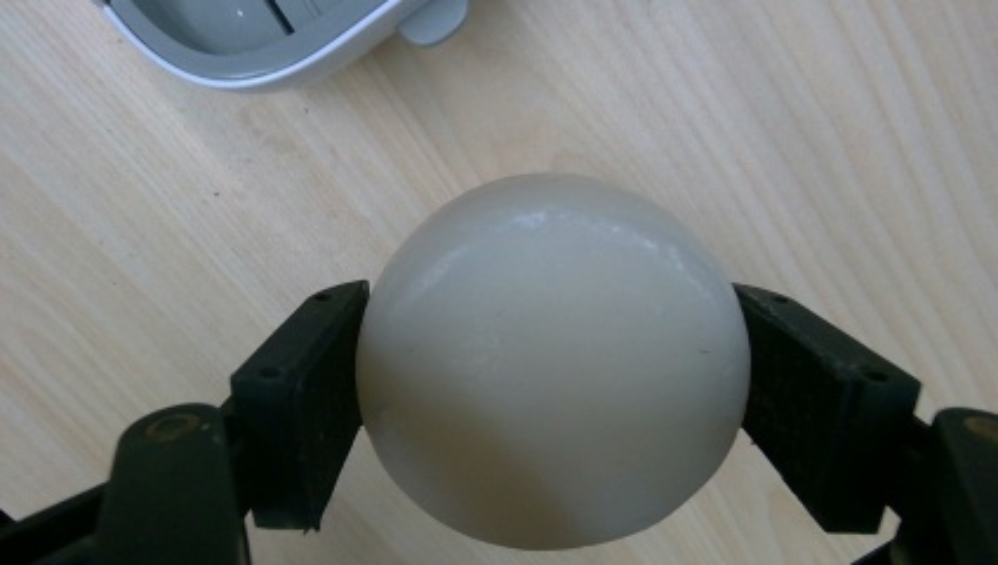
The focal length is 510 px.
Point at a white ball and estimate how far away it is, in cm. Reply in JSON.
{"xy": [551, 349], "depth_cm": 7.7}
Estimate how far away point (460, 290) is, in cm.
7.6
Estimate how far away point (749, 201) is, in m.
0.19
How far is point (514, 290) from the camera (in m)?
0.07
